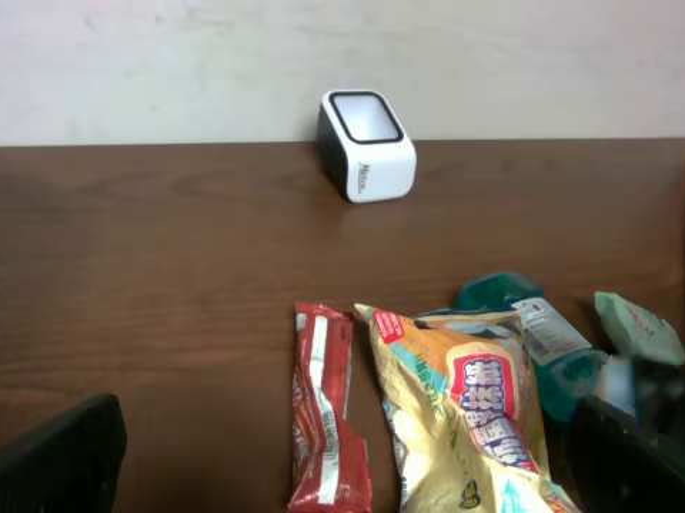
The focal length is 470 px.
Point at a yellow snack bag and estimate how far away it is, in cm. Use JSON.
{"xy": [467, 419], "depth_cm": 26.7}
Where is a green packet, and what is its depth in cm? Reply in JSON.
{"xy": [638, 328], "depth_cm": 37.0}
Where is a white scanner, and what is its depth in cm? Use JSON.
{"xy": [367, 146], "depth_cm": 50.8}
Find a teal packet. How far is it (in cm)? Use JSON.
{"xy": [524, 307], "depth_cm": 37.2}
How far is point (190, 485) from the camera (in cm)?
26.8
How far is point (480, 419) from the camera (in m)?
0.27
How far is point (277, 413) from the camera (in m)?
0.31
